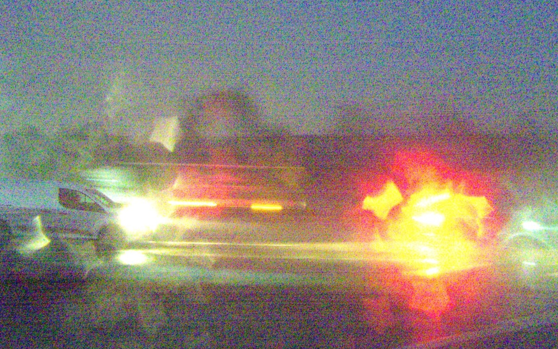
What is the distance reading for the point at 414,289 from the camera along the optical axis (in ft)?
23.4

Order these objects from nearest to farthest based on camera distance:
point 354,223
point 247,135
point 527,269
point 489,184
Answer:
point 527,269, point 354,223, point 489,184, point 247,135

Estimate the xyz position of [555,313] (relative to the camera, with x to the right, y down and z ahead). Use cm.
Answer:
(361, 175, 596)

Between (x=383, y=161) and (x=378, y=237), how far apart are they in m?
44.6

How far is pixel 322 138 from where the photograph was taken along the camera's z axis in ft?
223

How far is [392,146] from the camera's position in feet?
215

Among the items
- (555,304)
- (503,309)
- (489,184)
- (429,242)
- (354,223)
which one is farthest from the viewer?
(489,184)

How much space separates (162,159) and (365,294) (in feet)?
101

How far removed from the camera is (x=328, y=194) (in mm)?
59619

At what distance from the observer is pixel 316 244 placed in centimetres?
1412

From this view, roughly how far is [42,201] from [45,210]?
0.83 ft

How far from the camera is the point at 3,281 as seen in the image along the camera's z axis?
21.1ft

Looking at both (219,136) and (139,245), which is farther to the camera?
(219,136)

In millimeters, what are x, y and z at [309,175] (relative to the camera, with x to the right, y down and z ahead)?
(2459, 143, 36818)

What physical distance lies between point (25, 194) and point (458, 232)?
15352 mm

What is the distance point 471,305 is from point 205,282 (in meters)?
4.00

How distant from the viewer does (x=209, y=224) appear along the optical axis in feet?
77.4

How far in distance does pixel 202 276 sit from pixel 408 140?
201 ft

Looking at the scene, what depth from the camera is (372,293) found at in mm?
6942

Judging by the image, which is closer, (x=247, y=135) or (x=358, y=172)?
(x=358, y=172)

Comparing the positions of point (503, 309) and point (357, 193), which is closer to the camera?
point (503, 309)

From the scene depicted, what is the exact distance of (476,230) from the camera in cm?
1799

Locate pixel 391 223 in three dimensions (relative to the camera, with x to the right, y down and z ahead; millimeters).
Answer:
(4361, 1873, 17606)
